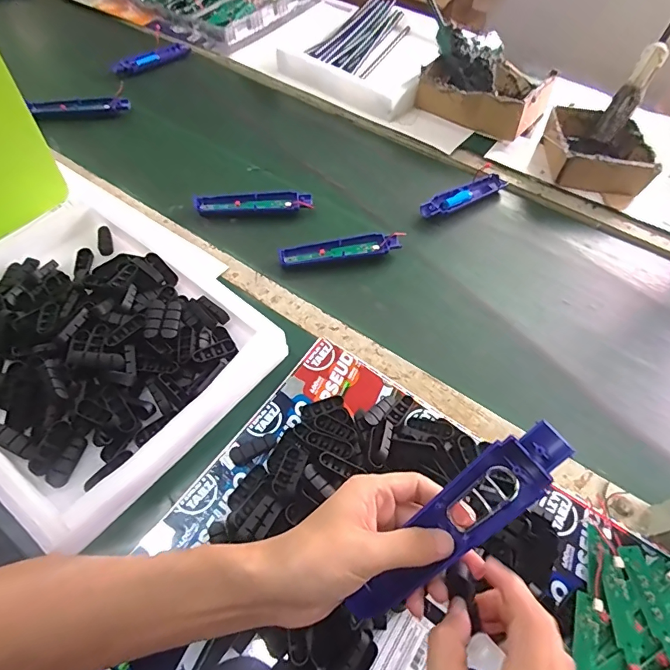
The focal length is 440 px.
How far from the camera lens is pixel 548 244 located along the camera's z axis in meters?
0.672

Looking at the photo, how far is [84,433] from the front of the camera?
1.395ft

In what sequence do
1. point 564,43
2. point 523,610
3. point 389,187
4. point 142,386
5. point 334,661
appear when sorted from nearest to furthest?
point 523,610 < point 334,661 < point 142,386 < point 389,187 < point 564,43

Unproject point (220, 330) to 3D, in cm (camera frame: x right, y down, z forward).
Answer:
(-13.2, -0.5, 50.6)

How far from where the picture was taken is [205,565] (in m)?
0.280

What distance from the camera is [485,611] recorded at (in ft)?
0.929

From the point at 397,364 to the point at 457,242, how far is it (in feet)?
0.822

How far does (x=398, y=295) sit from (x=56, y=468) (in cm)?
42.9

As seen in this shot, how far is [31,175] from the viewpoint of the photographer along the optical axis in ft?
1.853

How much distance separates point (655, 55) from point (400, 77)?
45.2 centimetres

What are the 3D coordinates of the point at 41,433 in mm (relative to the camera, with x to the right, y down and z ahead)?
(-278, 93, 417)

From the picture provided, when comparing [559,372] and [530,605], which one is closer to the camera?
[530,605]

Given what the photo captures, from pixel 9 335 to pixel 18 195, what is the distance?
22.6 cm

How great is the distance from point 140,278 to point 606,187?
71.7 cm

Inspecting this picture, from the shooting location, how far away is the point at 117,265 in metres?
0.535

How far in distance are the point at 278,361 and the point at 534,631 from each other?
0.347 meters

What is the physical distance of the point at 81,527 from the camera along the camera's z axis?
1.243 feet

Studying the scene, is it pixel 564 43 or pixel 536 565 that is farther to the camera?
pixel 564 43

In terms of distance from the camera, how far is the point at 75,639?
0.922 ft

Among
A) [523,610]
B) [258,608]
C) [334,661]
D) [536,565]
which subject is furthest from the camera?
[536,565]

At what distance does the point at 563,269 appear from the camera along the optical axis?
2.093 ft

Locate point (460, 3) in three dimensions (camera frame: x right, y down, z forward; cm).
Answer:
(65.2, -172.6, 229.5)

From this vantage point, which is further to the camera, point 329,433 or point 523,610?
point 329,433
